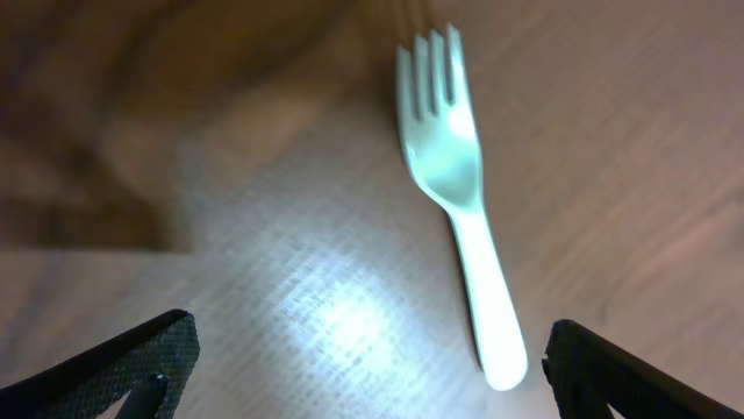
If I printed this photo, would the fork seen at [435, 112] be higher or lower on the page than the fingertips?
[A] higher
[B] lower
[A] higher
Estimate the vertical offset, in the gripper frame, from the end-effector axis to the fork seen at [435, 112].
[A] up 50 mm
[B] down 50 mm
[A] up 50 mm
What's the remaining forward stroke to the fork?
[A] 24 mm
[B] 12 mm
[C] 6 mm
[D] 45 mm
[D] 45 mm
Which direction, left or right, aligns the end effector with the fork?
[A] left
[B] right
[B] right
